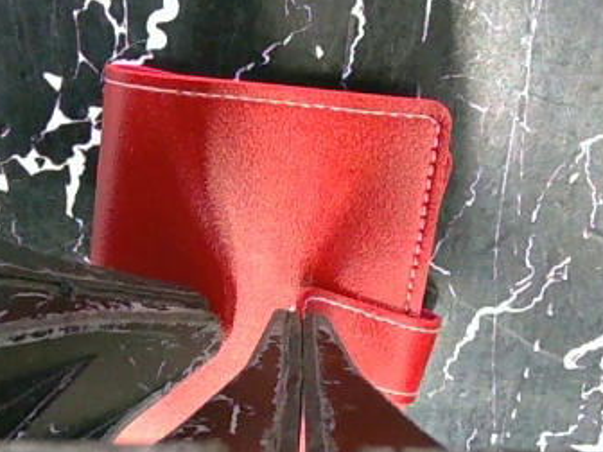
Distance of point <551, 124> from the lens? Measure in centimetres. 15.6
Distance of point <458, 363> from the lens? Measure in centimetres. 17.8
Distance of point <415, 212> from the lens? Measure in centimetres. 15.0
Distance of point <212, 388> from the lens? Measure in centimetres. 16.9
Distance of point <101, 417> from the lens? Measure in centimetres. 14.0
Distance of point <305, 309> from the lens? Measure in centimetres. 15.9
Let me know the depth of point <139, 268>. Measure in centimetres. 16.3
